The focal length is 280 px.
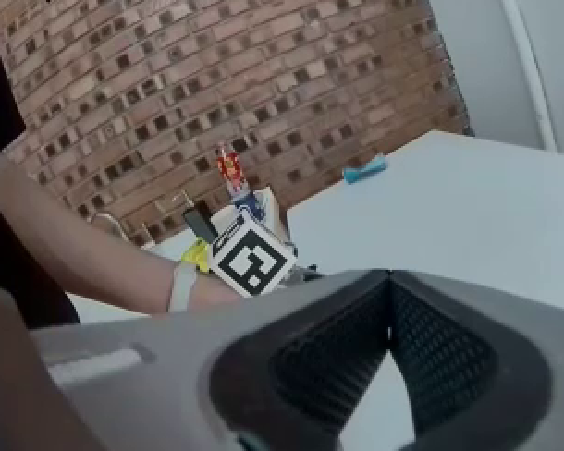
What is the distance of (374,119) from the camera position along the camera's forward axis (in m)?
0.919

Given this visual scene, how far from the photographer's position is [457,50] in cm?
73.3

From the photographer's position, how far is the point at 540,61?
0.428 meters

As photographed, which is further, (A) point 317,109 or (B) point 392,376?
(A) point 317,109

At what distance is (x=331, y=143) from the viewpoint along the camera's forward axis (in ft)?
3.144

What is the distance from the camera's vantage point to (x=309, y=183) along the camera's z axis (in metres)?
1.021

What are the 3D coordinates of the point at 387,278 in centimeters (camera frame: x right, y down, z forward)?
(3.8, 2.1, 10.4)

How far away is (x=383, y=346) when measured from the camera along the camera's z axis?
114mm

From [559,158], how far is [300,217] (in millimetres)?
703

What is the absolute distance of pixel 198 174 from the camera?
3.293 feet

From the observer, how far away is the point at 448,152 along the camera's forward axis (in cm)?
67.2

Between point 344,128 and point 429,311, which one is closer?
point 429,311

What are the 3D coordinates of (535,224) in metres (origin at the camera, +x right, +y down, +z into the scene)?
(0.384, 0.029, 0.331)

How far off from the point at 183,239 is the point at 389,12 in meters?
1.089

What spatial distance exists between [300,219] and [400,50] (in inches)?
27.38

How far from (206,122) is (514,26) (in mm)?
1003

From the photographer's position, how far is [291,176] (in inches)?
39.69

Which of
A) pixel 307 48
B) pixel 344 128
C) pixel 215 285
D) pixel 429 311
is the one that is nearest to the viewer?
pixel 429 311

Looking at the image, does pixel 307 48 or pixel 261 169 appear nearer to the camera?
pixel 307 48

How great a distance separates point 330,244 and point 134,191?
2.442 ft

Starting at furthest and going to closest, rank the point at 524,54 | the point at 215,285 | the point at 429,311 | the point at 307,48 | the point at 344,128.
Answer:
the point at 344,128
the point at 307,48
the point at 524,54
the point at 215,285
the point at 429,311

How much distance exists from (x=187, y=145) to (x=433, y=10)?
1030 mm

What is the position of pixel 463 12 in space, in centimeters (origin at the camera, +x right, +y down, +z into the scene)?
(54.8, -67.3, 58.4)
